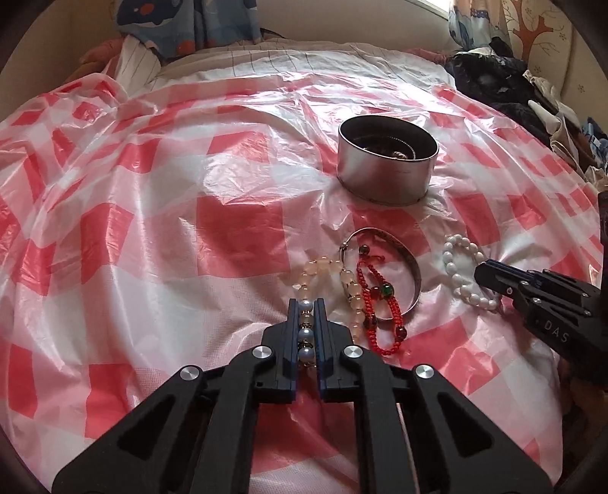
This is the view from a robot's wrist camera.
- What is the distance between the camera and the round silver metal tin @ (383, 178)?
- I'd estimate 6.9 in.
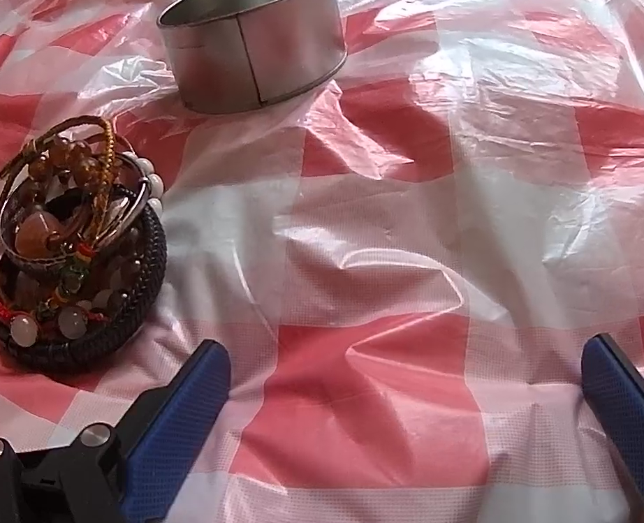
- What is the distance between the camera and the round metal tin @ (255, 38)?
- I'd estimate 6.7 in.
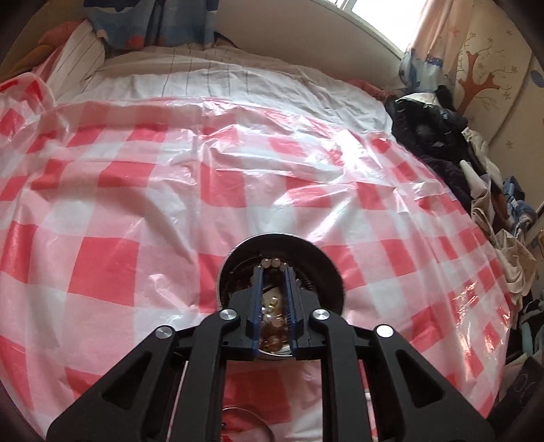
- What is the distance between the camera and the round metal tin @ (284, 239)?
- I'd estimate 6.6 in.
